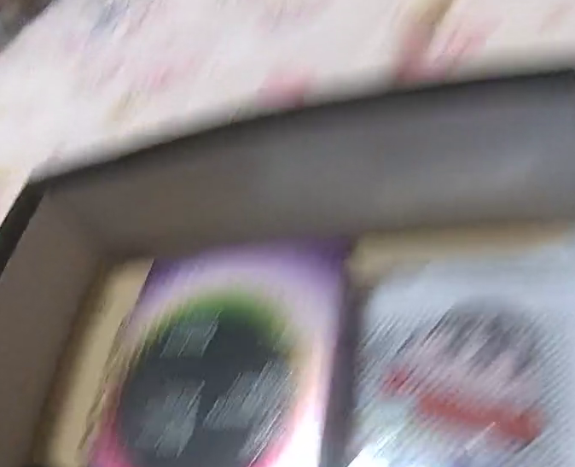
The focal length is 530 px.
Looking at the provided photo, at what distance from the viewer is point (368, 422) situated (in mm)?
178

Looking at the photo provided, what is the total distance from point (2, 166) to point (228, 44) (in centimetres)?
29.0

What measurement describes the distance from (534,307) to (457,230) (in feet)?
0.222

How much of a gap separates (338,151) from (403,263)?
57 millimetres

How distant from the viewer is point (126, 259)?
0.316 metres

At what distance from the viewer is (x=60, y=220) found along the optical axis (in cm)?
29.3

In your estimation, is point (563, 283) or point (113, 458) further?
point (113, 458)

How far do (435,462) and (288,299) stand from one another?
99 mm

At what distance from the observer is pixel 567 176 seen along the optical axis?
0.201 m

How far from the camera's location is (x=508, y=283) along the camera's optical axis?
195 mm

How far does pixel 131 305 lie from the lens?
28.8cm

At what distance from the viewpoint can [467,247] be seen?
23.4 cm

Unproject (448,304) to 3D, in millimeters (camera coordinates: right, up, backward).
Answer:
(62, -26, -196)

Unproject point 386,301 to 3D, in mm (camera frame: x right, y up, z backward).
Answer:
(40, -27, -209)

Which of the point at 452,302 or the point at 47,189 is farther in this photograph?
the point at 47,189

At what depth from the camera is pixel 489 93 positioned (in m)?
0.186

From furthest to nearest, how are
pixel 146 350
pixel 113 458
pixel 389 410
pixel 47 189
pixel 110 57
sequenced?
1. pixel 110 57
2. pixel 47 189
3. pixel 146 350
4. pixel 113 458
5. pixel 389 410

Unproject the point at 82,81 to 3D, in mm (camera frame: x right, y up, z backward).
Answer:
(-270, 210, -645)

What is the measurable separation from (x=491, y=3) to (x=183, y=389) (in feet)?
1.194

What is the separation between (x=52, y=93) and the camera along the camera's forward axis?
66.4cm

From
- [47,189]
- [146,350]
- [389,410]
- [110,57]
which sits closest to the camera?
[389,410]

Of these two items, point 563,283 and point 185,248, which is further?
point 185,248

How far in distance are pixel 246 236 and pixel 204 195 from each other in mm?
33
